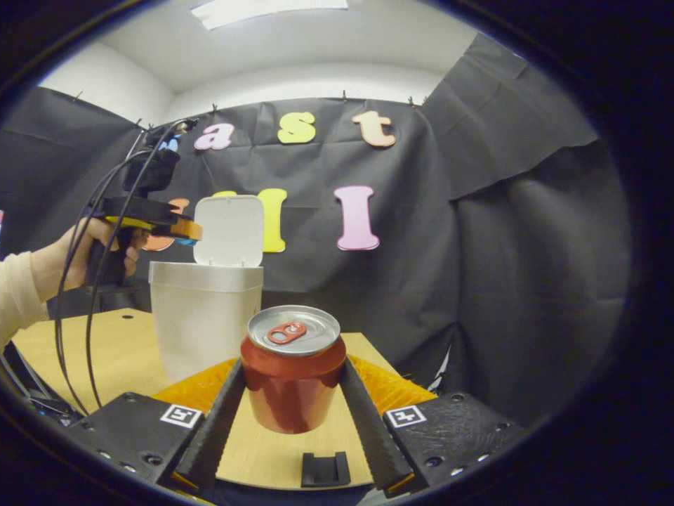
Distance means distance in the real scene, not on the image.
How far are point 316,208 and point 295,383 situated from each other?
0.866m

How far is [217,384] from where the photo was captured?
0.085 metres

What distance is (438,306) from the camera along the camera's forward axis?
84.2 centimetres

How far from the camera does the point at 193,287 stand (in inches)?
12.42

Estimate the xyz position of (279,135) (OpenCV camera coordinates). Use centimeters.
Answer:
(-25.8, -67.6, 96.4)

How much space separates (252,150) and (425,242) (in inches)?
36.67

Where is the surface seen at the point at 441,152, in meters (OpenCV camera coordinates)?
(0.516, -0.532, 0.884)

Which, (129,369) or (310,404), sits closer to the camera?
(310,404)

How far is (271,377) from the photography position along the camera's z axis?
0.313 feet

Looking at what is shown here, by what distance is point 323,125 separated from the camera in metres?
0.976

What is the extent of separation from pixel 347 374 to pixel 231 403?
0.222 ft

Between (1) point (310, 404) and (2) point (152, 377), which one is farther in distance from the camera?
(2) point (152, 377)

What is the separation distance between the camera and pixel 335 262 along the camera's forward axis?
0.874 m

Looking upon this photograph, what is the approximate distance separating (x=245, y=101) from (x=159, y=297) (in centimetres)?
139.8

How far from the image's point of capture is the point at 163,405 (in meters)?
0.047

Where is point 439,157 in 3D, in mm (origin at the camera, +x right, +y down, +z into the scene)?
(507, -506, 898)

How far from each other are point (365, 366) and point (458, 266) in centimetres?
87.5

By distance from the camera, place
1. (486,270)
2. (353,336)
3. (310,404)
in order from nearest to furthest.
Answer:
(310,404), (486,270), (353,336)

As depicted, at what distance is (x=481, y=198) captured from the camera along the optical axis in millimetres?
707

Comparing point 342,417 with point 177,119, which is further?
point 177,119

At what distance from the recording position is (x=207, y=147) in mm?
929

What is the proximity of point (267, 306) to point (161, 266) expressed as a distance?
1.909 ft

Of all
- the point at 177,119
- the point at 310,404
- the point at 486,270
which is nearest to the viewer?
the point at 310,404
